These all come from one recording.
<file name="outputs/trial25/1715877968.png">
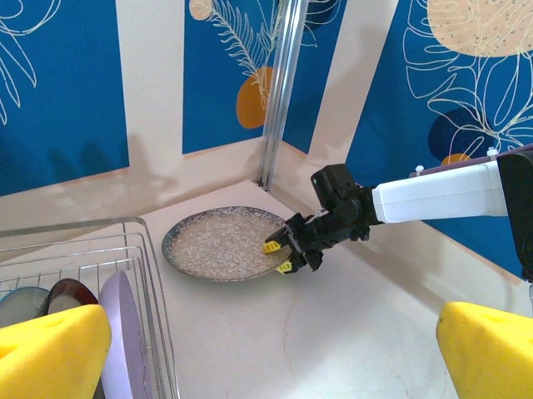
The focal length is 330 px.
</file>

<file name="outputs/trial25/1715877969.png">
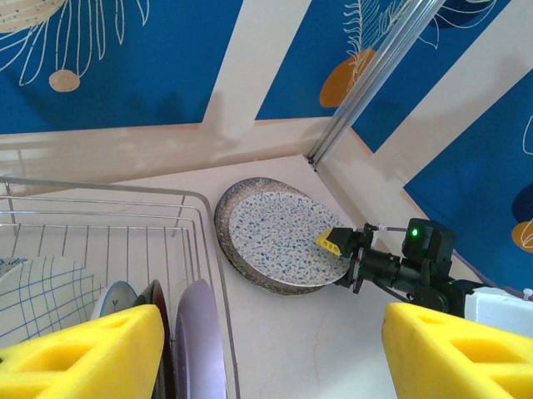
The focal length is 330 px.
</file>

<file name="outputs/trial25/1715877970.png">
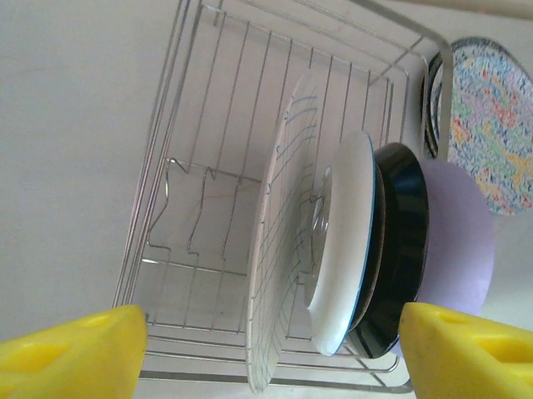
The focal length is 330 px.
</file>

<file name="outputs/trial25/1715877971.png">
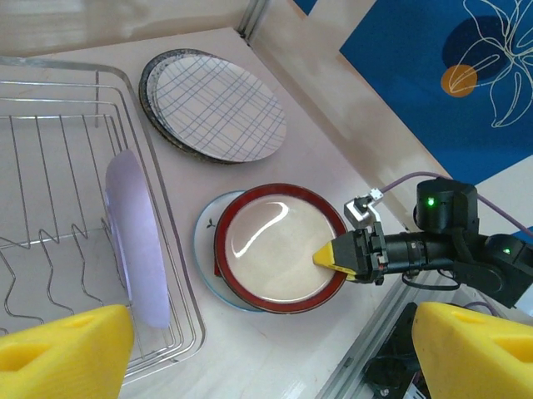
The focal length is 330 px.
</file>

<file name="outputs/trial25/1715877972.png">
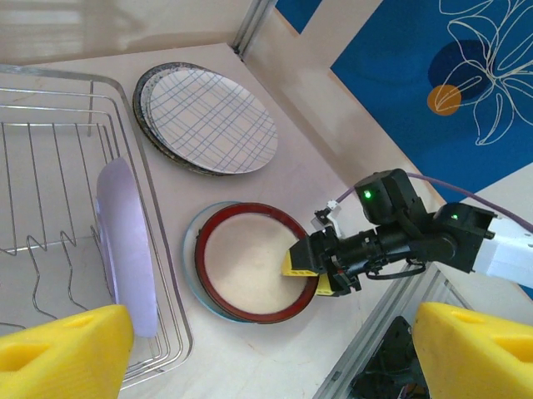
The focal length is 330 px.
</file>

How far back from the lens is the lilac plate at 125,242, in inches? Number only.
11.1
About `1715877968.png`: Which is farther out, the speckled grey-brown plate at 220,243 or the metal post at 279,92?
metal post
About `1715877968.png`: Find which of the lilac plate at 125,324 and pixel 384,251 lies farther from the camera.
pixel 384,251
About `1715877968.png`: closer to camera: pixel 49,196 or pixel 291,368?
pixel 291,368
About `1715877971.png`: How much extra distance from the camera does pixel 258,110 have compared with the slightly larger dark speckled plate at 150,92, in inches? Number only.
3.7
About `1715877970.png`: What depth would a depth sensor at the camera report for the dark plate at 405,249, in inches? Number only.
9.1
